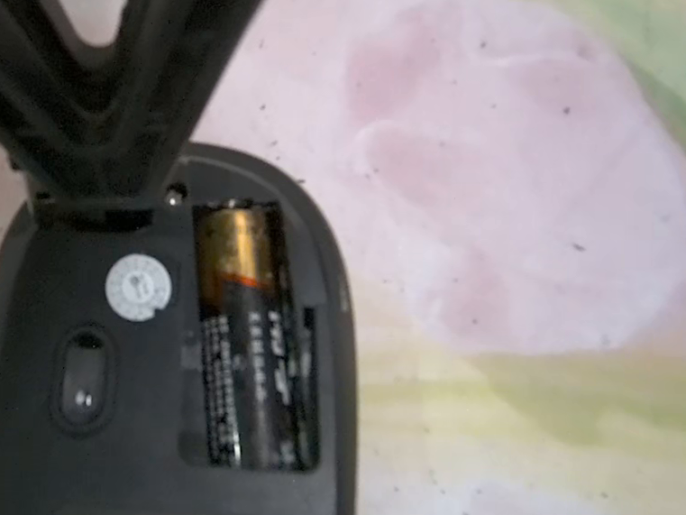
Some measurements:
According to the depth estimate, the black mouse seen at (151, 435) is 8.2 centimetres from the camera.
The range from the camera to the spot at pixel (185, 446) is 8.3 centimetres.
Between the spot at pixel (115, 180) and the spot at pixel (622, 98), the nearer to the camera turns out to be the spot at pixel (115, 180).
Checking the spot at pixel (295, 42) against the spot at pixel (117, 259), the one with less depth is the spot at pixel (117, 259).
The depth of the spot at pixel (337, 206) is 13.1 centimetres.
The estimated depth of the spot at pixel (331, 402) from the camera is 9.2 centimetres.
